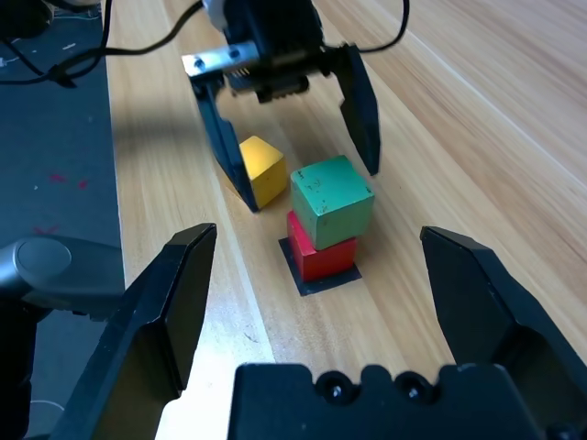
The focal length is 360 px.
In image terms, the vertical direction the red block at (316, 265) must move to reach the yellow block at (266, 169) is up.
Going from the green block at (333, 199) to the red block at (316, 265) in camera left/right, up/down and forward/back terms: 8 millimeters left, 45 millimeters down and 32 millimeters forward.
